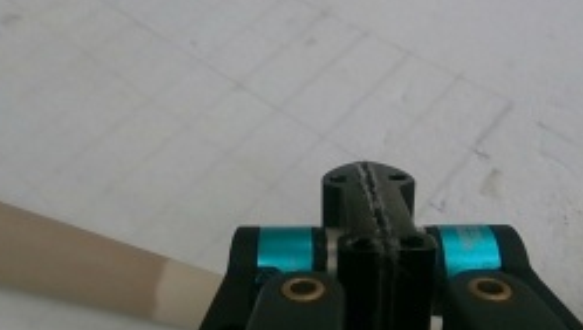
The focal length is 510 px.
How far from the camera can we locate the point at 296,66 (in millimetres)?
181

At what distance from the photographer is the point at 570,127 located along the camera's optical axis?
0.152 meters

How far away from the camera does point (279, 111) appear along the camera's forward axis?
0.169 metres

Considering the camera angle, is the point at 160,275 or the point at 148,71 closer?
the point at 160,275

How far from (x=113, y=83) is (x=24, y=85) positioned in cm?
3.4

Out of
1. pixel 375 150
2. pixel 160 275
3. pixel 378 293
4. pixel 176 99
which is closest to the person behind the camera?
pixel 378 293

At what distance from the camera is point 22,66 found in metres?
0.198

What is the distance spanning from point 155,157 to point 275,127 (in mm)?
39

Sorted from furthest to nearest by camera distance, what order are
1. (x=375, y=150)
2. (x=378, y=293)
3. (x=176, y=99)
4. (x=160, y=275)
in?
(x=176, y=99) → (x=375, y=150) → (x=160, y=275) → (x=378, y=293)

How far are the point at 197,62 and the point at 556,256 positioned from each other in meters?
0.134

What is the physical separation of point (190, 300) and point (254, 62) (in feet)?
0.318

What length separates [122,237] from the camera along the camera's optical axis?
14.6cm

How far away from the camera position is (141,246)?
14.4cm

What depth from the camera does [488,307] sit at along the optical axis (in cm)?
6.0

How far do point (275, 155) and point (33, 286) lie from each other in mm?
75

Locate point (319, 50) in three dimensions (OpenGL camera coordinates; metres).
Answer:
(0.010, 0.041, -0.185)

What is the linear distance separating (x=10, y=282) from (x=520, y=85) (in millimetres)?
163

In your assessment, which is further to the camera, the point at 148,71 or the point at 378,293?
the point at 148,71

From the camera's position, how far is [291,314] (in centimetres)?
6.0

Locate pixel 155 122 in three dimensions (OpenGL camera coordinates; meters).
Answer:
(-0.045, 0.014, -0.172)

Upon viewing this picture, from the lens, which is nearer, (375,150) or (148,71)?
(375,150)

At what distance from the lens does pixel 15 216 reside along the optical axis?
140mm

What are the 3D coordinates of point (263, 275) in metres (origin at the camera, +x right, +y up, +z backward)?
(-0.004, -0.016, -0.075)
